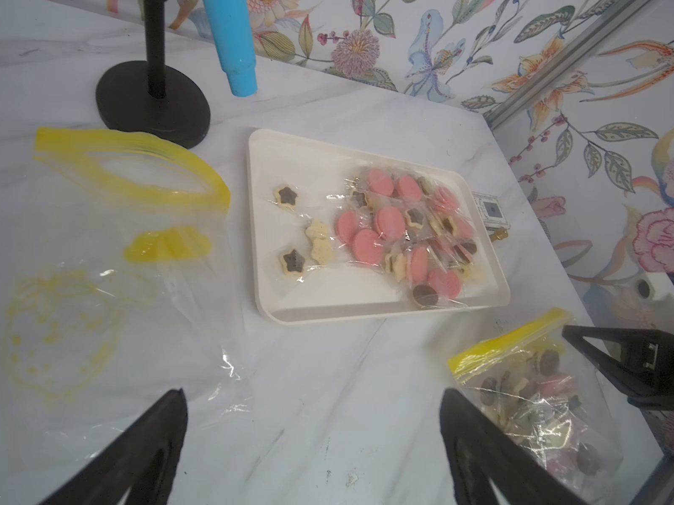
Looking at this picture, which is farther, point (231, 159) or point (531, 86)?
point (531, 86)

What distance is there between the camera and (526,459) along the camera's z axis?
2.76 inches

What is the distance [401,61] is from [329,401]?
565 millimetres

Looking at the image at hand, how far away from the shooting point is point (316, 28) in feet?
1.458

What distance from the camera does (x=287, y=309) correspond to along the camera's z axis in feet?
0.942

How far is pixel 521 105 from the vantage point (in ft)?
2.416

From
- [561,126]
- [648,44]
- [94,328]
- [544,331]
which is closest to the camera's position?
[94,328]

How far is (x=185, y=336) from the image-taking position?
0.774ft

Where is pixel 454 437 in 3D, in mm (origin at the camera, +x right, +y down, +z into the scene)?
(35, 53, 91)

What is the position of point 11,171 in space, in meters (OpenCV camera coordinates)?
(-0.274, -0.064, 0.214)

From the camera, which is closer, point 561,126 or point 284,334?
point 284,334

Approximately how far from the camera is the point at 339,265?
13.22 inches

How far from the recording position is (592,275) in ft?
2.140

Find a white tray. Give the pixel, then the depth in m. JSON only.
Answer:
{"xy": [264, 183], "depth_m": 0.326}

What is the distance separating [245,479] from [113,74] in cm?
38.2

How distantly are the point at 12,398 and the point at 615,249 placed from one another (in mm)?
902

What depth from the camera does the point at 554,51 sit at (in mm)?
645

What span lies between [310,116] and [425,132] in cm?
26.2
